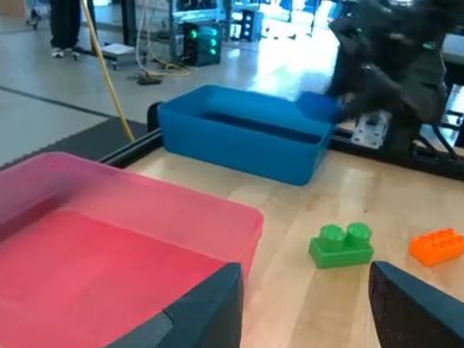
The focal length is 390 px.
Using column numbers that increase to the right, is the column of the small green studded brick located at (x=339, y=248) the smaller number compared with the orange block located at (x=437, y=247)?
Options: no | yes
Answer: yes
To find the orange block located at (x=437, y=247) in the image after spotting the small green studded brick located at (x=339, y=248), should I look left or right?
Options: right | left
Answer: right
